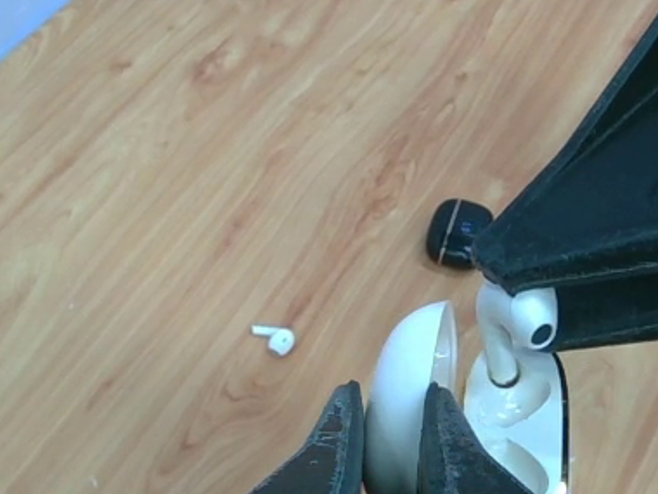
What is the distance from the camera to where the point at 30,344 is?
1.673 ft

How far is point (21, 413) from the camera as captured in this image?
0.483 metres

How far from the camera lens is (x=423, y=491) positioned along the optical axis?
0.392ft

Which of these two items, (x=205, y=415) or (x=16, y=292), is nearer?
(x=205, y=415)

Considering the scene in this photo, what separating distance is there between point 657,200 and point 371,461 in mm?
71

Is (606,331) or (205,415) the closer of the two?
(606,331)

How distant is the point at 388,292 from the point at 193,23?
1.022ft

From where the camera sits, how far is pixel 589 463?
1.455 feet

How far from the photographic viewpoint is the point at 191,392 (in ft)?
1.592

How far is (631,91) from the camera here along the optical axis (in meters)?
0.145

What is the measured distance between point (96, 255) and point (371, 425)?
0.442 m

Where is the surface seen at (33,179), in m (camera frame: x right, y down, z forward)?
(-0.217, -0.048, 0.586)

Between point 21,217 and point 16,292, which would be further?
point 21,217

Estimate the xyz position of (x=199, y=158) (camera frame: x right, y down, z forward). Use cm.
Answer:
(-9.6, -6.6, 59.2)

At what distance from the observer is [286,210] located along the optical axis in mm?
561

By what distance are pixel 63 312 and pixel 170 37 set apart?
26.7 centimetres

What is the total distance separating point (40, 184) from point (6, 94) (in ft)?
0.330

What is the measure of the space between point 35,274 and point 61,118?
5.62 inches

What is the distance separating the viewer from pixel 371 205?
560 mm

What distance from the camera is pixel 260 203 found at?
1.856 ft

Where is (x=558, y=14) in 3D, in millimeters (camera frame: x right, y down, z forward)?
(205, -205, 667)

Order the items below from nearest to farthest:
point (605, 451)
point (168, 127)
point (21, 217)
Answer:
1. point (605, 451)
2. point (21, 217)
3. point (168, 127)

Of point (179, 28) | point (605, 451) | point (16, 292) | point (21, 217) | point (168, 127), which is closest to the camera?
point (605, 451)
